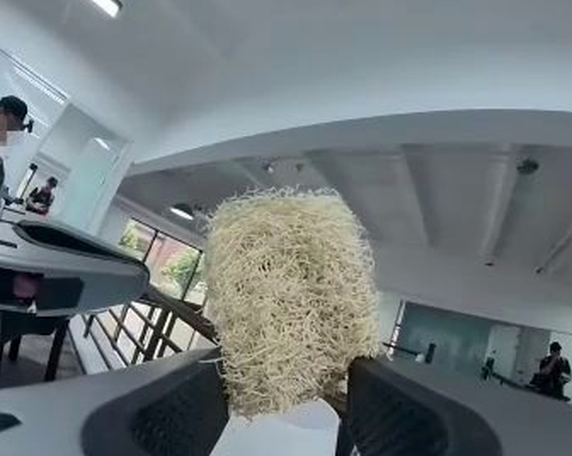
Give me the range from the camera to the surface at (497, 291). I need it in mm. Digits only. 3462
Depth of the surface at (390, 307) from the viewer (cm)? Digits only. 458.5
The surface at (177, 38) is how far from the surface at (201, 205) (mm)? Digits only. 3356
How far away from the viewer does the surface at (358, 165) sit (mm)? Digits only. 3242
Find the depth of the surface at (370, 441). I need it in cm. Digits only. 7.0
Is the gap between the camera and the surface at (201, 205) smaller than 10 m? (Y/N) Y
